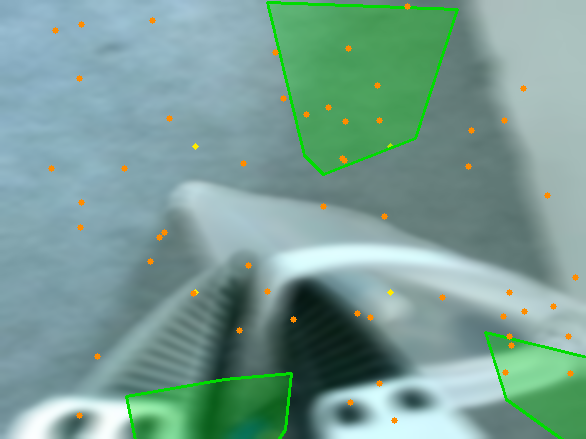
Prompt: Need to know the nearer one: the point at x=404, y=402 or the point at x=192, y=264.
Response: the point at x=404, y=402

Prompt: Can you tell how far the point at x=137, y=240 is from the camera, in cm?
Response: ~27.6 cm

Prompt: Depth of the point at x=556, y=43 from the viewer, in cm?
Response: ~39.0 cm

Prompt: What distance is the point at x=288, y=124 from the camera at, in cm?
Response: ~32.8 cm

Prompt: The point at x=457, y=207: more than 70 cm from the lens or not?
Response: no

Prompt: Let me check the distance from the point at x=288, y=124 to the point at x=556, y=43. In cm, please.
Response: ~27.5 cm

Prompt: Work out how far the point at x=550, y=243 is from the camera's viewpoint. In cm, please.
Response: ~43.0 cm

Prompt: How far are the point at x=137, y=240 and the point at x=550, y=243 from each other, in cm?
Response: ~40.2 cm

